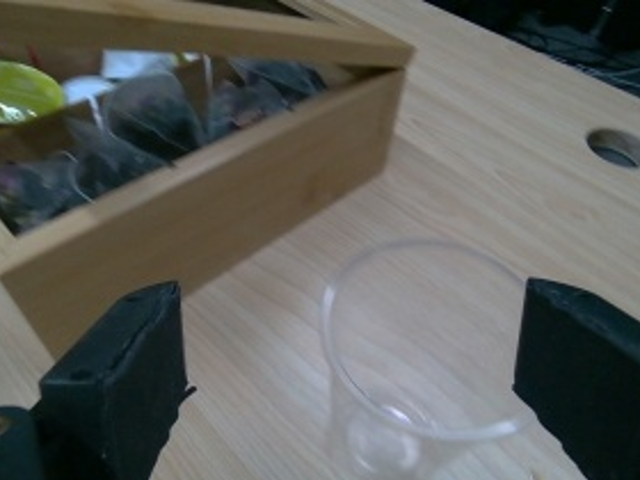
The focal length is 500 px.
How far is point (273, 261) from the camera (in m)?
0.281
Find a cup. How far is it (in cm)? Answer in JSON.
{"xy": [424, 298], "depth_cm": 17.8}
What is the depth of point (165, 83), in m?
0.245
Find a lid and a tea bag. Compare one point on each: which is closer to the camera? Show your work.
Lid: pixel (273, 28), depth ≈ 20.4 cm
Tea bag: pixel (243, 106), depth ≈ 26.8 cm
Compare the depths: 20.4 < 26.8
Closer to the camera: lid
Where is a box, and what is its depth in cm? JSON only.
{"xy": [181, 222], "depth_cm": 22.3}
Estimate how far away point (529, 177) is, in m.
0.344
